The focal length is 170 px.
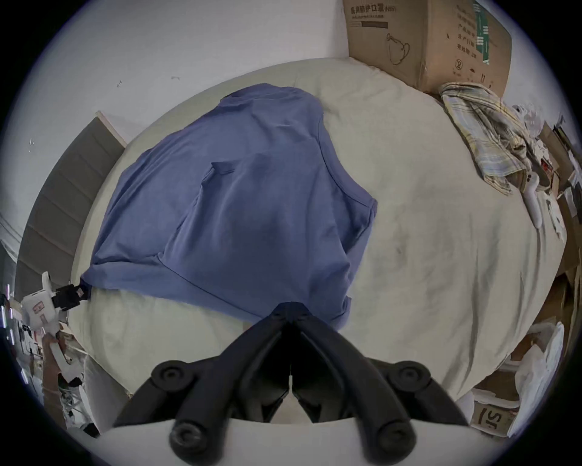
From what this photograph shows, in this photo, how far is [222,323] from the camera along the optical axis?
0.492 ft

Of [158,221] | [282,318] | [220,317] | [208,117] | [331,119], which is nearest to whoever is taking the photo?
[282,318]

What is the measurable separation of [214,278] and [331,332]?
0.133 metres

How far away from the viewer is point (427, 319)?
0.348 feet

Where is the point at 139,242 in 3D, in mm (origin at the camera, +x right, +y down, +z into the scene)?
(-246, 15, 209)

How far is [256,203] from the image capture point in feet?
0.606

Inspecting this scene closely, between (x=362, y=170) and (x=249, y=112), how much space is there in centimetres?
28.4

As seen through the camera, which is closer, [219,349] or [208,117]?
[219,349]

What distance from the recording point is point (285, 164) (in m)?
0.202

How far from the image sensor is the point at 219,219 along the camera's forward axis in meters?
0.181

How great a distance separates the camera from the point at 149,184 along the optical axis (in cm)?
28.7

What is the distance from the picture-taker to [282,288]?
0.152 m

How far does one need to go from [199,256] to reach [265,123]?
0.251 meters

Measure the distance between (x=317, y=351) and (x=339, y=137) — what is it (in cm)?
25.0

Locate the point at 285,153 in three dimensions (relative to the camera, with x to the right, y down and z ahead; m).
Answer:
(-0.007, -0.104, 0.209)

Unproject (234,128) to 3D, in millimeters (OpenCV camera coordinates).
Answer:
(-112, -208, 290)

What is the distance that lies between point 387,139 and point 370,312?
0.232m

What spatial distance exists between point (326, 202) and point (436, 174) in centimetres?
16.1

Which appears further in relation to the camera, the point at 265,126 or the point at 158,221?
the point at 265,126

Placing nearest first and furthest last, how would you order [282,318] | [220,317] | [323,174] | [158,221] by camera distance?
[282,318], [220,317], [323,174], [158,221]

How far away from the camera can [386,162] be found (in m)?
0.185

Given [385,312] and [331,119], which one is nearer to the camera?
[385,312]

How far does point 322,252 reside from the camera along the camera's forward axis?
0.491 feet
